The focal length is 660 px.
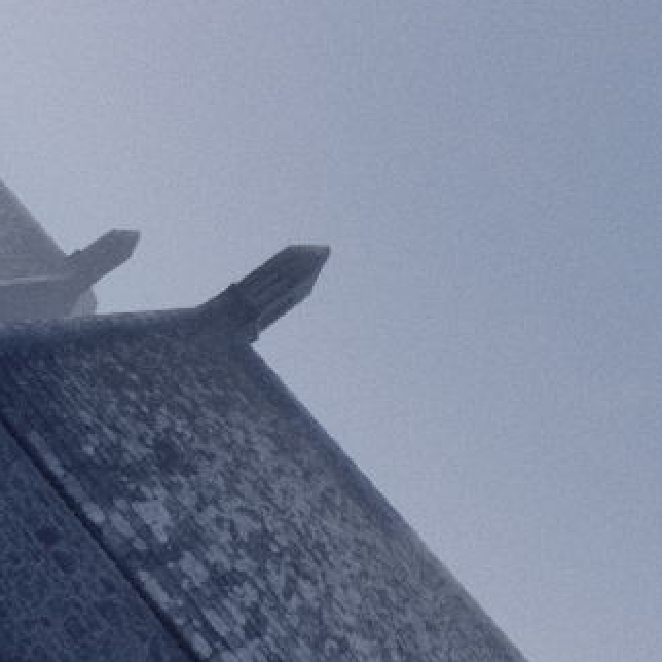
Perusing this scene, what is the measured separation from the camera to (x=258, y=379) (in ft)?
62.0

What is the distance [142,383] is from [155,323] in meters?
2.45

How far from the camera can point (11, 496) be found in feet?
37.0

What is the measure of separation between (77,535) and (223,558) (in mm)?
2960

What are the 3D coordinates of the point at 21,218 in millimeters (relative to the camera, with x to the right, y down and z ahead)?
(-17594, -6118, 37322)

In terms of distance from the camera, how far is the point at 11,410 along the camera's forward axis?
1184 cm

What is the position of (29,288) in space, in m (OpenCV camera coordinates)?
(-15.52, -2.00, 33.37)

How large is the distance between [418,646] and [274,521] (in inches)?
181

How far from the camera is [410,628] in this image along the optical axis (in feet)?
49.9

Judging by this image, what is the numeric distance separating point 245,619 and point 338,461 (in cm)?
727

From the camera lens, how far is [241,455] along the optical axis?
616 inches

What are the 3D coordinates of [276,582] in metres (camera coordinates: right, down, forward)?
(-1.18, 5.33, 13.20)

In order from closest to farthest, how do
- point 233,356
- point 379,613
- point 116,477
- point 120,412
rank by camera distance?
point 116,477, point 120,412, point 379,613, point 233,356

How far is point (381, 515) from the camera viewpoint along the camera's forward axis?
18252 millimetres

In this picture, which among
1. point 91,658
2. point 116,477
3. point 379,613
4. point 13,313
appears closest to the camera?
point 91,658

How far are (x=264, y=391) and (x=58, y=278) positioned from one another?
21338 millimetres

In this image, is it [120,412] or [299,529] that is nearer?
[120,412]

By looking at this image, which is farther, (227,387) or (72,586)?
(227,387)

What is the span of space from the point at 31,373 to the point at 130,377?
8.13 feet

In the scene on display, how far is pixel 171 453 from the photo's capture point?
1400cm

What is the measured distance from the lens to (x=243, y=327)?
19.3 metres

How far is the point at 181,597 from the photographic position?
11.3 m

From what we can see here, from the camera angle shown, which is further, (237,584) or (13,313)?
(13,313)
